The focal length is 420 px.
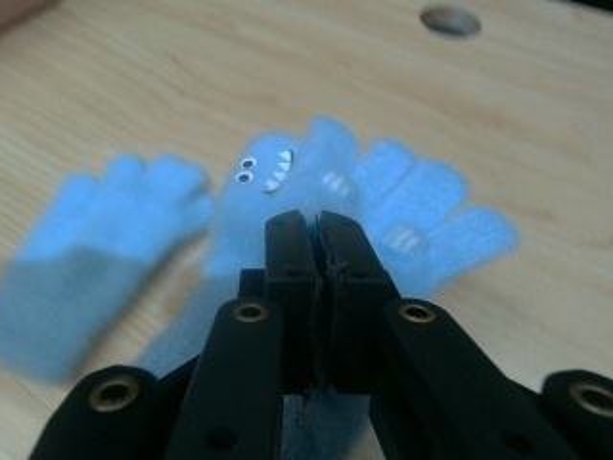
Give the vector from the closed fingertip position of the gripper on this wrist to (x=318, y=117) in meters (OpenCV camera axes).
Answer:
(0.009, -0.079, 0.157)

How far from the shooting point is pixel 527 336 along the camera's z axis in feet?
0.650

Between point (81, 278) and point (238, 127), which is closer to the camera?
point (81, 278)

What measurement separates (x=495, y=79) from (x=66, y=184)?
0.293 m

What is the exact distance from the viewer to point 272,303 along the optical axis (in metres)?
0.075

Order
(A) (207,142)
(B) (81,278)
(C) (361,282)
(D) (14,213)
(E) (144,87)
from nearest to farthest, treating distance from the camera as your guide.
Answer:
(C) (361,282), (B) (81,278), (D) (14,213), (A) (207,142), (E) (144,87)

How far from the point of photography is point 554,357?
193mm

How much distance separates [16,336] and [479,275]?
0.689 feet

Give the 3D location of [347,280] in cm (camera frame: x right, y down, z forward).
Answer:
(0.7, 0.9, 7.8)

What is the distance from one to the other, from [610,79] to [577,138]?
0.262 ft

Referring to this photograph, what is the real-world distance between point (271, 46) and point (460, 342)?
0.966ft

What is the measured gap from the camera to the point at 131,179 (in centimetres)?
21.7

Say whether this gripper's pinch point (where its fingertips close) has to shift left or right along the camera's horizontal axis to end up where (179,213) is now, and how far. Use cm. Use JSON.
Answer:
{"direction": "left", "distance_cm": 6.2}

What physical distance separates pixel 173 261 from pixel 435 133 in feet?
0.590

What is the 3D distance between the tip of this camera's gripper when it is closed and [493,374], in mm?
61

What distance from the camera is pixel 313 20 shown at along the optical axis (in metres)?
0.338

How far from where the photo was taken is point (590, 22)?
1.201 feet

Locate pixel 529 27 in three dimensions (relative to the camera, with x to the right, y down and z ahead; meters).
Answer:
(0.180, -0.165, 0.354)

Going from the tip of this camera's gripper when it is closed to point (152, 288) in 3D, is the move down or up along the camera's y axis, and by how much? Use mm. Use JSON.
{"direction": "down", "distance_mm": 21}

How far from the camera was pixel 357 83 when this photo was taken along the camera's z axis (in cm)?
29.4

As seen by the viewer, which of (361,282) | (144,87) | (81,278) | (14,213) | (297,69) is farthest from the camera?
(297,69)

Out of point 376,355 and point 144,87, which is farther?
point 144,87

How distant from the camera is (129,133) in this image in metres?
0.248

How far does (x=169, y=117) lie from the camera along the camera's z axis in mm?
258

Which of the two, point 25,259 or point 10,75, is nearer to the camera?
point 25,259

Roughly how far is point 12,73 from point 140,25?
0.101m

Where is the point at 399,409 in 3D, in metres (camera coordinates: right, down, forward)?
(0.015, 0.029, 0.068)
